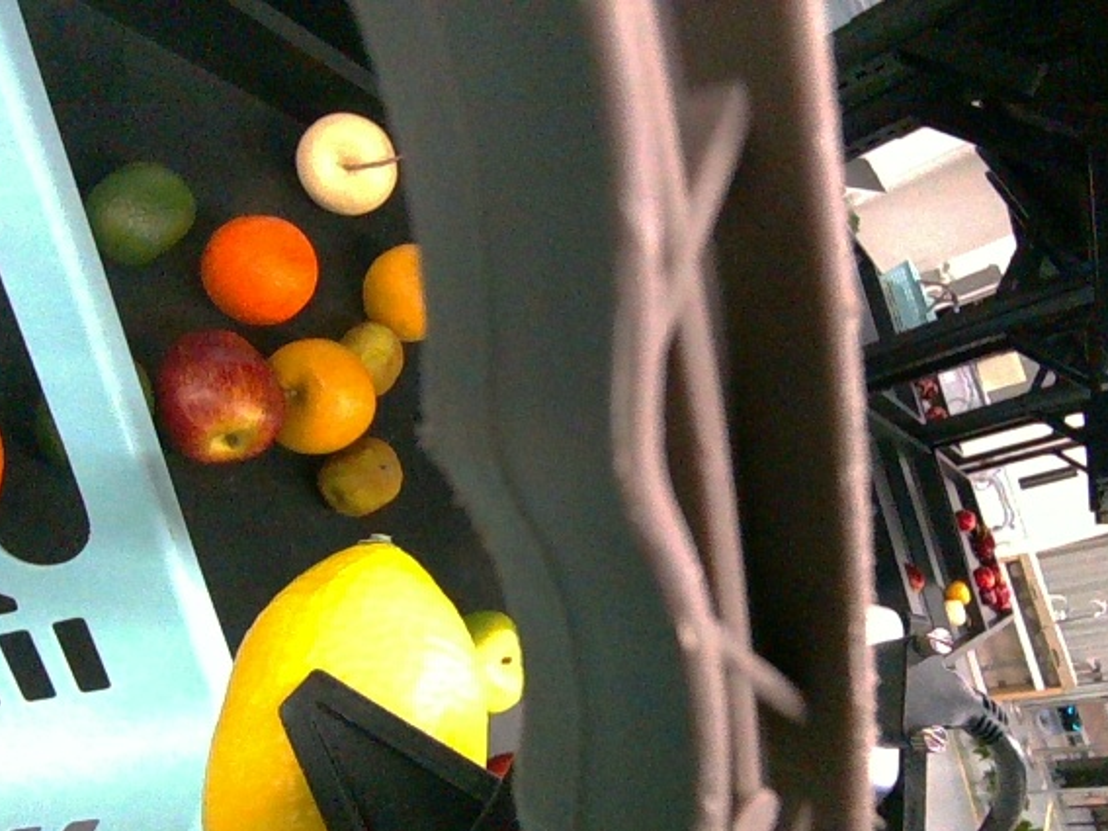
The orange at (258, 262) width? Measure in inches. 2.9
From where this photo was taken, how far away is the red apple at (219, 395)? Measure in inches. 18.0
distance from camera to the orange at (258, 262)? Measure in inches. 20.4
